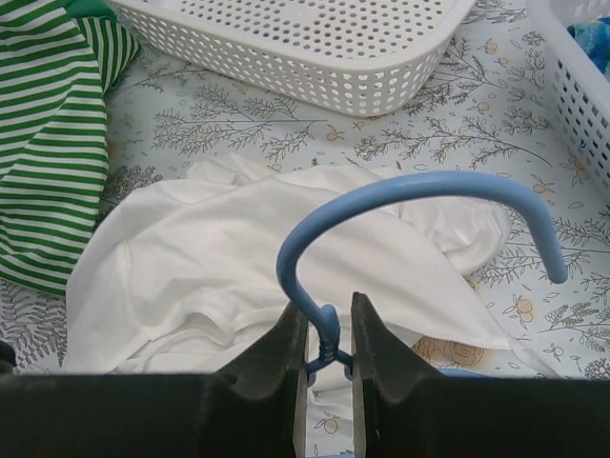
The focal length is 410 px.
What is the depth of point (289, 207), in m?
0.301
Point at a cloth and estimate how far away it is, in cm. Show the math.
Location: (55, 82)
Edge pixels: (69, 18), (69, 274)
Size in the image = 274 − 18 = 256 px
True size ≈ 19.1 cm
Depth = focal length × true size ÷ size in the image = 410 × 19.1 ÷ 256 = 30.6 cm
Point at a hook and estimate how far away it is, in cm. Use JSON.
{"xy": [435, 183], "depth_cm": 8.2}
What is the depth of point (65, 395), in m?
0.033
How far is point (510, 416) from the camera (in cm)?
3.2
